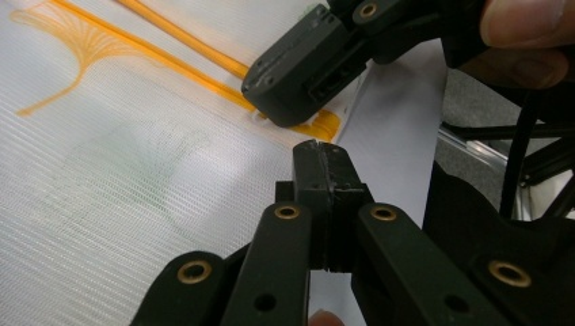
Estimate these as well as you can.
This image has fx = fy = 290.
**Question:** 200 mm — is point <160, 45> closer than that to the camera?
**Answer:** yes

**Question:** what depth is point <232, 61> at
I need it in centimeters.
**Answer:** 13.2 cm

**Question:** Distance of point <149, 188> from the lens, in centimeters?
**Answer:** 9.7 cm

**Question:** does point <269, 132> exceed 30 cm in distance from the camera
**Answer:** no

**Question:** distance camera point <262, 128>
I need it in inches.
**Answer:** 4.8 in

